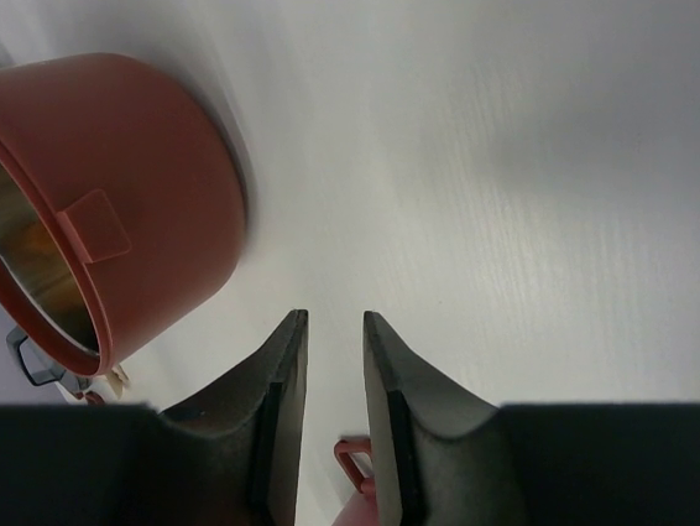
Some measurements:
The camera is separated from the surface at (35,112) by 6.9 in.
The camera is separated from the surface at (224,207) by 9.0 in.
The camera is separated from the surface at (386,5) by 6.3 in.
The camera is separated from the surface at (491,213) by 6.9 in.
The camera is separated from the surface at (610,131) by 5.5 in.
The camera is separated from the surface at (665,244) by 5.7 in.
The surface at (665,244) and the surface at (491,213) sit about 2.1 in from each other.
